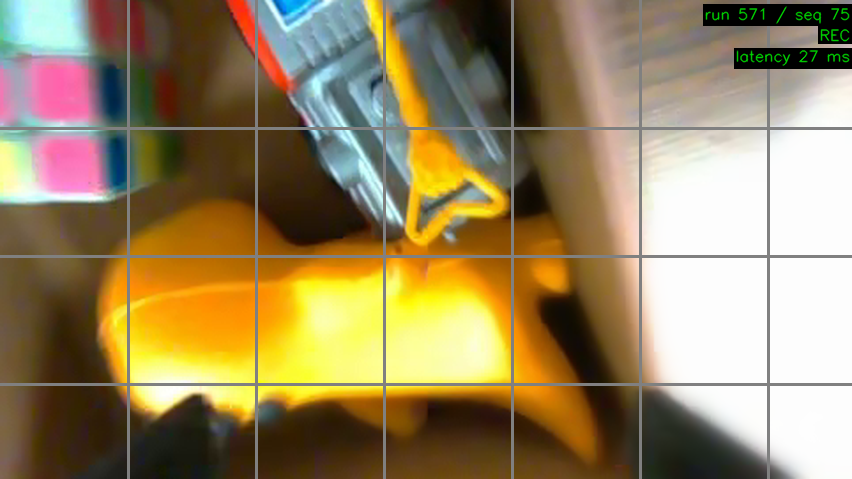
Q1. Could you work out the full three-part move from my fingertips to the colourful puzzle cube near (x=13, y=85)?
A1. Left 105 mm / up 39 mm / forward 73 mm.

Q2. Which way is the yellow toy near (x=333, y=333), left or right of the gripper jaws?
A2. Left.

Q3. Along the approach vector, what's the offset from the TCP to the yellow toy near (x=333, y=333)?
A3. 57 mm.

